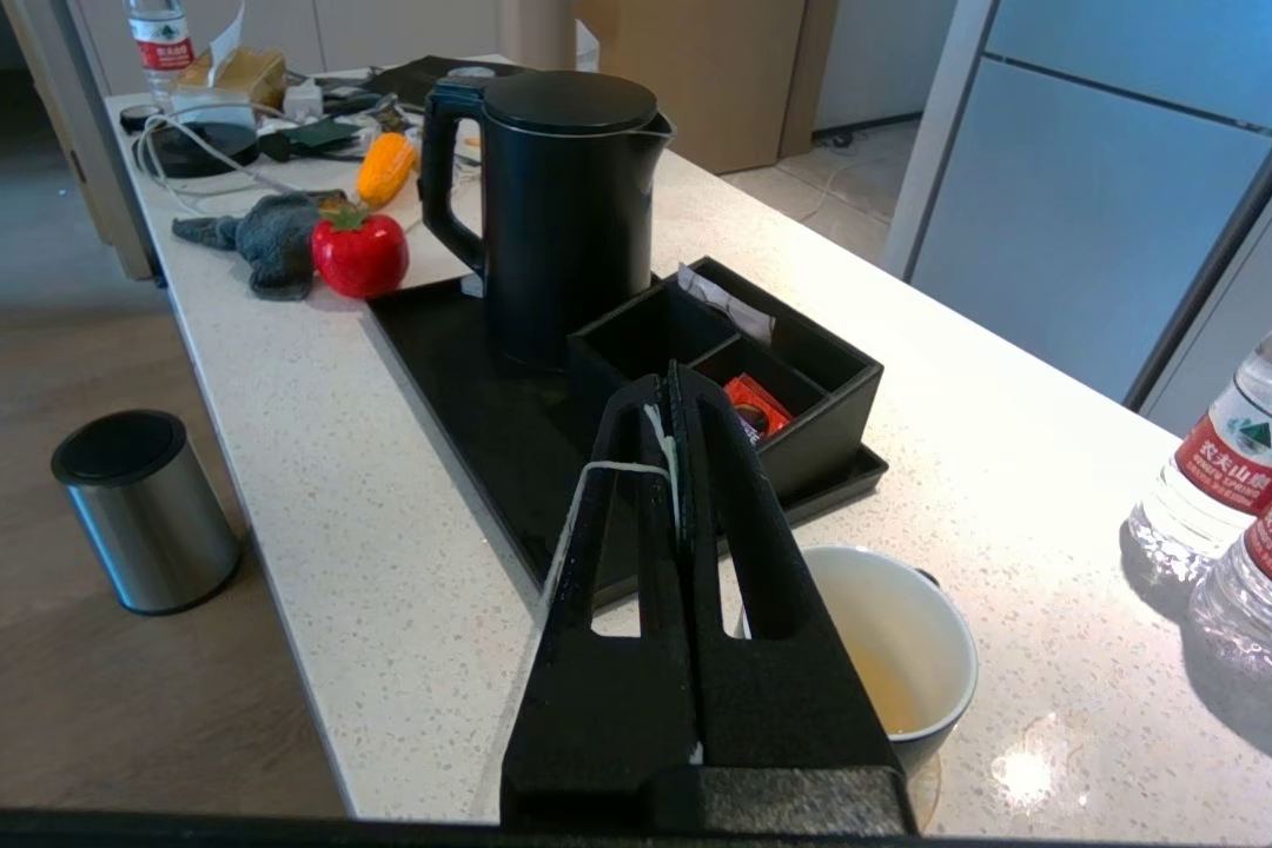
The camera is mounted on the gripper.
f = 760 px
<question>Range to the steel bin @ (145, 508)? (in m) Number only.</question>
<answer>1.32</answer>
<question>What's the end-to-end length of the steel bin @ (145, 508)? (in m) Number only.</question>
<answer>0.39</answer>
